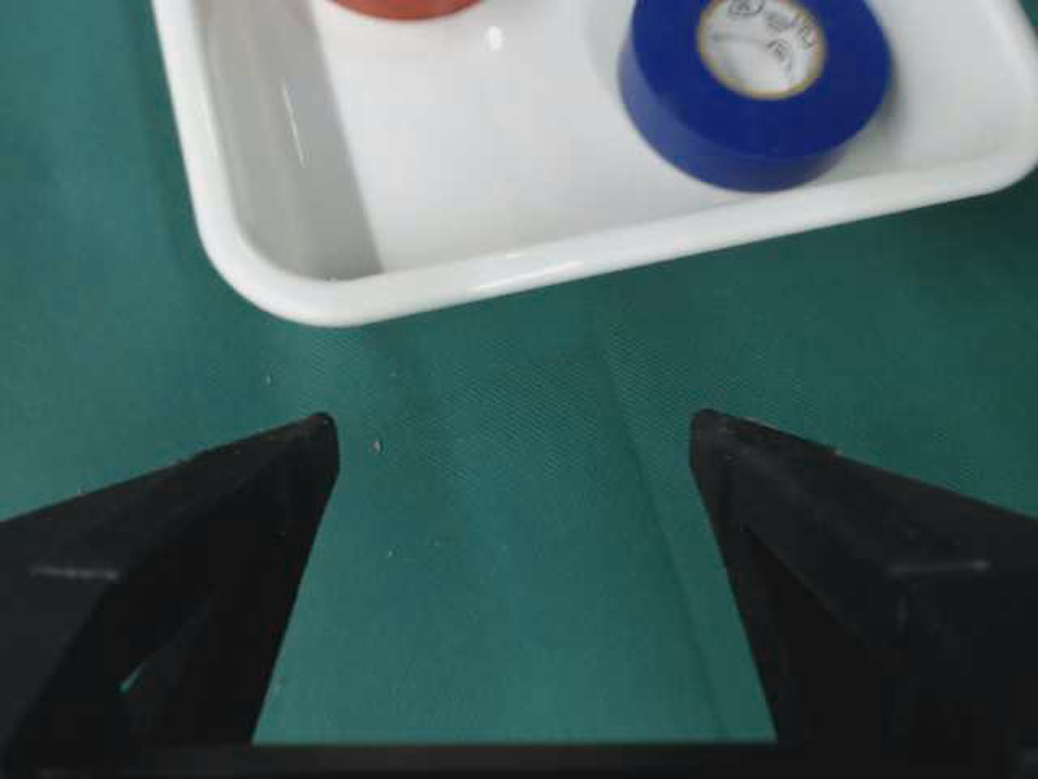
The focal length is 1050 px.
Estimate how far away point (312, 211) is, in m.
0.287
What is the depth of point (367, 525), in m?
0.264
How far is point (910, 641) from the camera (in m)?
0.086
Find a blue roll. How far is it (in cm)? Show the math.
Position in the image: (756, 72)
Edge pixels: (621, 95), (884, 95)
Size in the image = 884 - 621 = 263 px
Actual size ≈ 7.3 cm
Depth = focal length * actual size / size in the image = 1050 * 7.3 / 263 = 29.1 cm
